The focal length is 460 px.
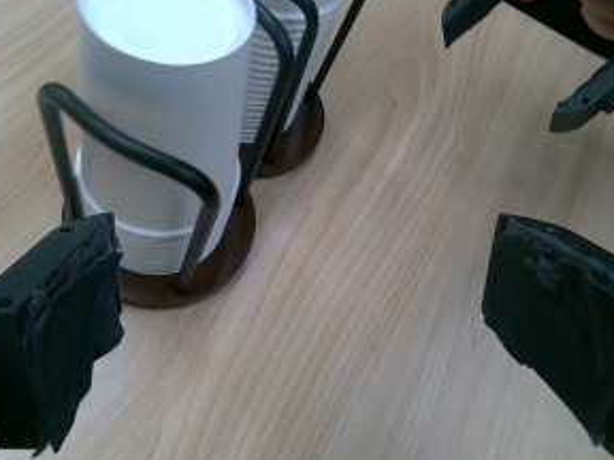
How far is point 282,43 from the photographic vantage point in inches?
7.10

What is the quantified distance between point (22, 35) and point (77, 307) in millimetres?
308

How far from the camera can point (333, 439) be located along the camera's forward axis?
9.42 inches

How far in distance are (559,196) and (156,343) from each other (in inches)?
12.38

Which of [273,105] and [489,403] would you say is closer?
[273,105]

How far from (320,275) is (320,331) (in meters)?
0.034

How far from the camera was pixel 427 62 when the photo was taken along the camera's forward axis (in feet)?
1.324

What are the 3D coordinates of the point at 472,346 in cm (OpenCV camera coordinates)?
(9.8, 7.0, 29.0)

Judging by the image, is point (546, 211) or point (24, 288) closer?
point (24, 288)

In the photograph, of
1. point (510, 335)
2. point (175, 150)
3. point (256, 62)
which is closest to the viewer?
point (510, 335)

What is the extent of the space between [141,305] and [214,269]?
0.141ft

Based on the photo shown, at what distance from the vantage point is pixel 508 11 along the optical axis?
475 millimetres

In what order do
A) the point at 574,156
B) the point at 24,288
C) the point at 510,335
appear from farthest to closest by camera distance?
the point at 574,156 → the point at 510,335 → the point at 24,288

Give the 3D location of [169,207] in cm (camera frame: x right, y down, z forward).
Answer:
(-5.6, -0.9, 18.4)

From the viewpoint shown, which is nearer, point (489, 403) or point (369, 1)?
point (489, 403)

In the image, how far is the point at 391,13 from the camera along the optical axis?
0.422 metres

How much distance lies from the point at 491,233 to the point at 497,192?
0.122ft

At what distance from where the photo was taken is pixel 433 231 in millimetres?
321

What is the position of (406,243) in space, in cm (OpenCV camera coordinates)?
(6.3, 0.9, 31.0)

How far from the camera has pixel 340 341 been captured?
26.5cm

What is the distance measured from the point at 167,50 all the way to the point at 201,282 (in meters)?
0.140

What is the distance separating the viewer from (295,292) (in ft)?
0.887

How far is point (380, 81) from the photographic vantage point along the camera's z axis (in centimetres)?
37.6
